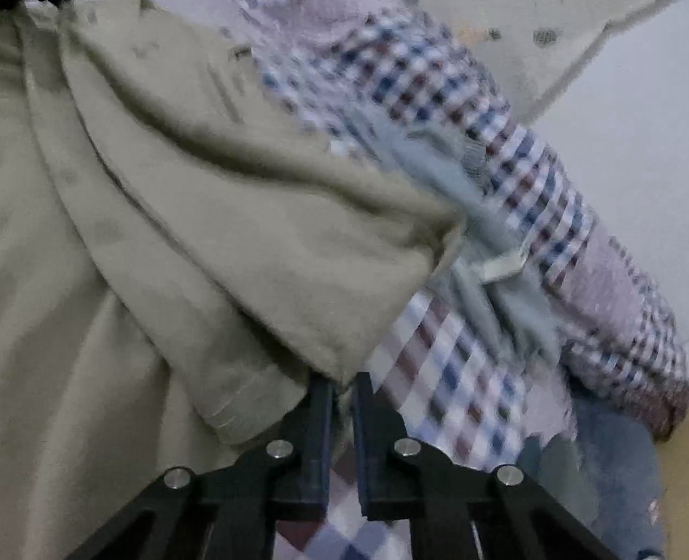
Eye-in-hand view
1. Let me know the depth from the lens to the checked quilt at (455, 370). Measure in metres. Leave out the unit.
0.305
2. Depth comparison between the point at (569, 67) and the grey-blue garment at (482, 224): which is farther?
point at (569, 67)
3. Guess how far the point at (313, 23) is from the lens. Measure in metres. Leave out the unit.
0.548
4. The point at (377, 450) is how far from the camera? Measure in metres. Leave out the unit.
0.077
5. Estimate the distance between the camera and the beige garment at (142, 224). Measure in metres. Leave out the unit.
0.130
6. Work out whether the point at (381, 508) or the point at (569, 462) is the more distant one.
point at (569, 462)
